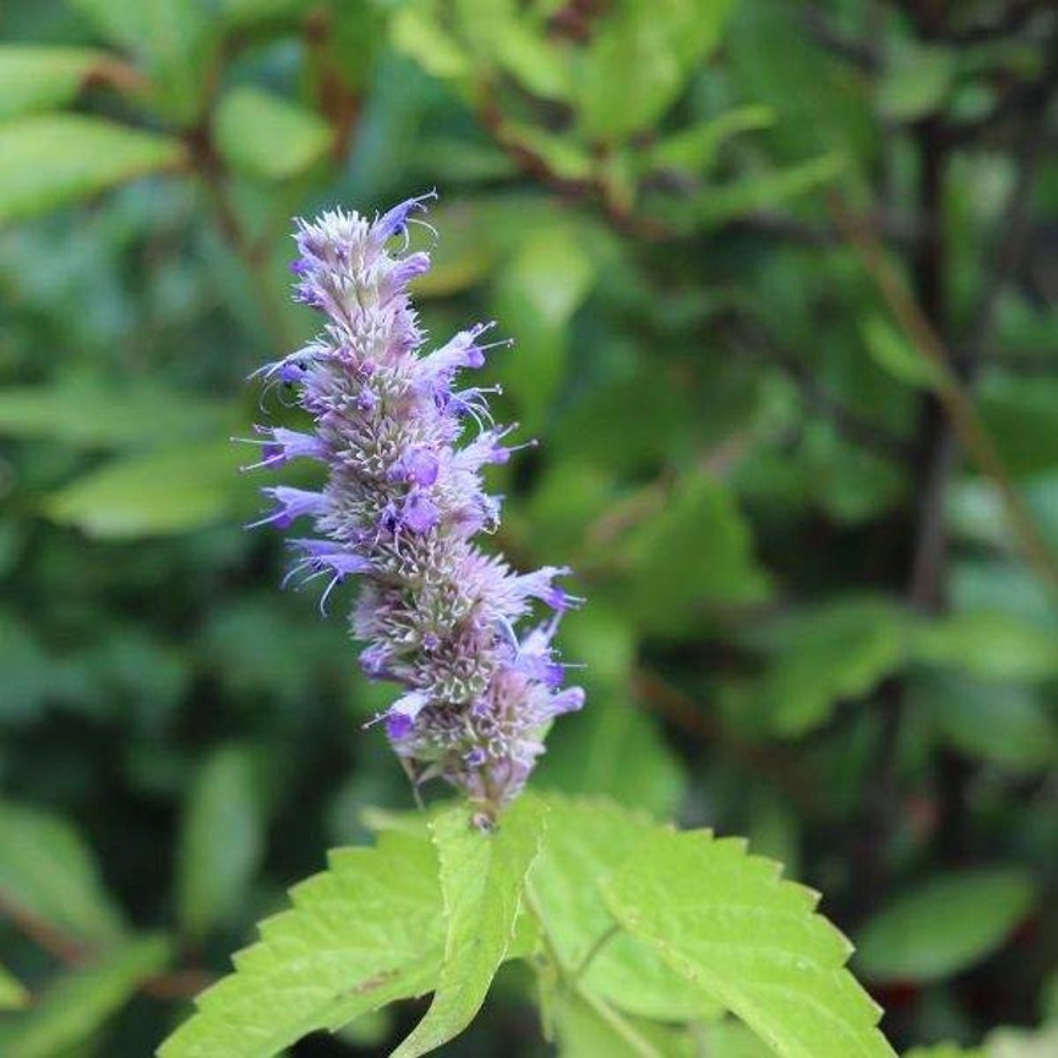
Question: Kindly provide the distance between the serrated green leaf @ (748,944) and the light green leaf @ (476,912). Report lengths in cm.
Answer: About 3.5 cm

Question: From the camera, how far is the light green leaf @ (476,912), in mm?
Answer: About 273 mm

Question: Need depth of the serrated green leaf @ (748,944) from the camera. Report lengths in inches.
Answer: About 11.3 in

